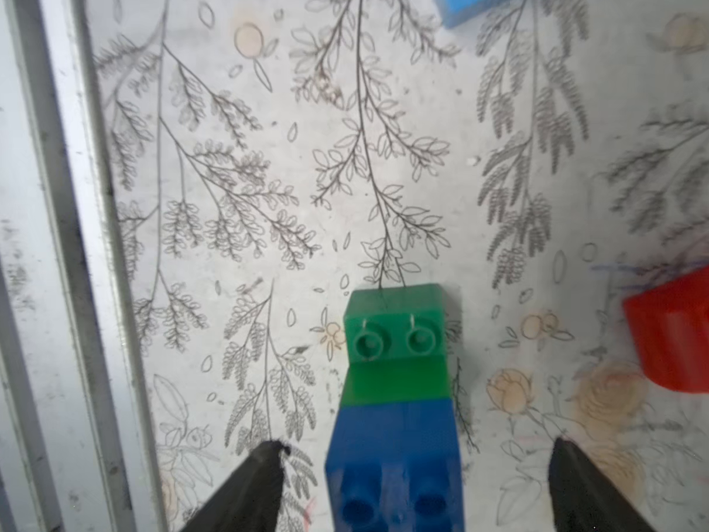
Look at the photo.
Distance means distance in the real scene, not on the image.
The direct distance between pixel x=81, y=515 and pixel x=345, y=264 works out to 15.4 cm.
The camera's distance to pixel x=86, y=243 comes out to 15.1 cm.
In the real scene, pixel x=216, y=355 and pixel x=49, y=385 are separated by 6.5 cm, point to point.
The range from the camera to pixel x=49, y=385 is 17.2 cm.
For pixel x=660, y=420 versus pixel x=81, y=515, closer to the camera is pixel x=660, y=420.
The camera is separated from pixel x=293, y=374 by 15.8 cm.
Pixel x=293, y=374 and pixel x=660, y=420 are 14.5 cm apart.
